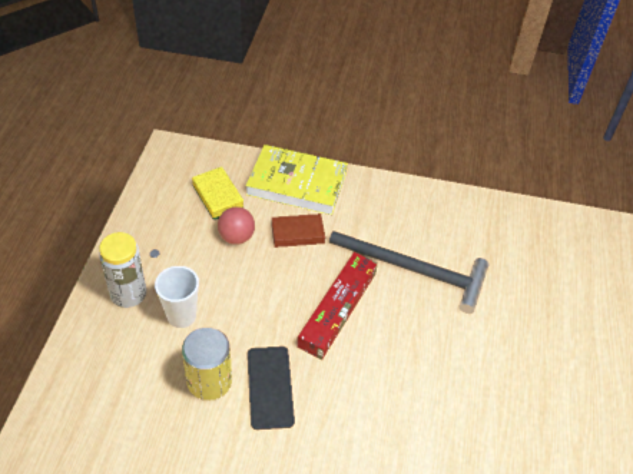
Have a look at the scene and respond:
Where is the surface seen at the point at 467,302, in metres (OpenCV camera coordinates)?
(0.261, 0.114, 1.367)

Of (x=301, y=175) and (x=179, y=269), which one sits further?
(x=301, y=175)

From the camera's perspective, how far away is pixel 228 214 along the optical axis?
1.41 meters

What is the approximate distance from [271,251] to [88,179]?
49.47 inches

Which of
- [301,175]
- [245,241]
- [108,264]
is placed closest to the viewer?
[108,264]

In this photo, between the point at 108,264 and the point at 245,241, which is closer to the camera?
the point at 108,264

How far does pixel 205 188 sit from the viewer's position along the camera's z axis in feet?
4.93

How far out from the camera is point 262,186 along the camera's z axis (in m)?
1.51

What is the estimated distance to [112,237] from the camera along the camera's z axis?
1.27m

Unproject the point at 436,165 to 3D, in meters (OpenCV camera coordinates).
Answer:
(0.400, -0.240, 2.609)

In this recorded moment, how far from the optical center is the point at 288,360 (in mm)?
1298

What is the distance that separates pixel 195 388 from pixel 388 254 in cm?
43.3

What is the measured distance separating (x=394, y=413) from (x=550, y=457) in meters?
0.24

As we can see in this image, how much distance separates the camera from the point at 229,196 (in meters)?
1.49

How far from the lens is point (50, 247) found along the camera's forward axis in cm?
231.6

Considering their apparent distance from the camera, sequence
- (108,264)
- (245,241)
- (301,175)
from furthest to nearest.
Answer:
1. (301,175)
2. (245,241)
3. (108,264)

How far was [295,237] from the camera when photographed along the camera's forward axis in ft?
4.74

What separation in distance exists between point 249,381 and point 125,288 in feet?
0.86

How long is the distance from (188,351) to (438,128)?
1754mm

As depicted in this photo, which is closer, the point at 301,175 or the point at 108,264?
the point at 108,264

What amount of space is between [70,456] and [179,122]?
1675 millimetres

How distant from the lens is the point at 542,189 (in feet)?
8.40

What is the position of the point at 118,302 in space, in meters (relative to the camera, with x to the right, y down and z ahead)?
(-0.345, 0.115, 1.340)
